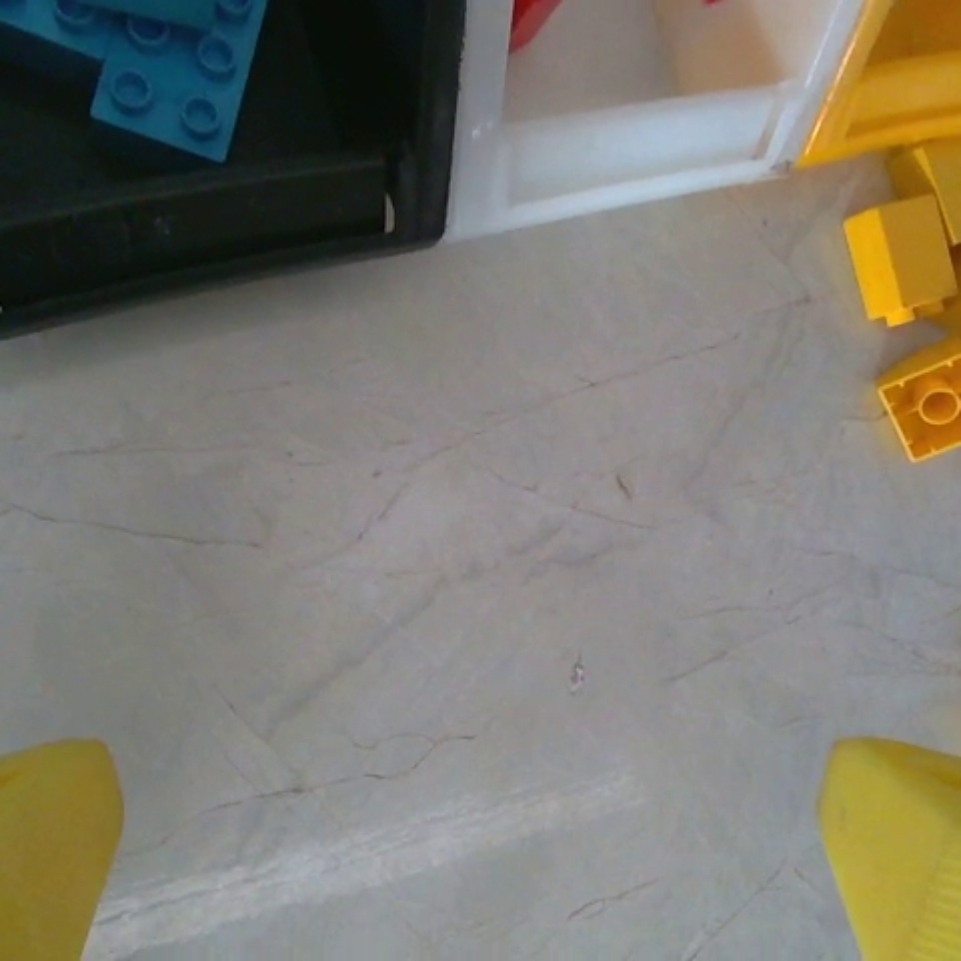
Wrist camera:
If a torch held at the camera lights two identical objects, which ends up lit more weakly, the square yellow brick @ x=899, y=251 or the blue brick @ x=175, y=81?
Options: the blue brick | the square yellow brick
the square yellow brick
Assuming identical actual sizes, which would cover more pixels: the blue brick @ x=175, y=81 or the square yellow brick @ x=899, y=251?
Options: the square yellow brick | the blue brick
the blue brick
If you counted objects on each side of the photo's vertical midline, which side's count, left or right, would leave out the blue brick @ x=175, y=81?
Options: right | left
right
If the camera were centred on the blue brick @ x=175, y=81 and should pan to centre the square yellow brick @ x=899, y=251, which pan direction would be an error, right or left?
Options: left | right
left
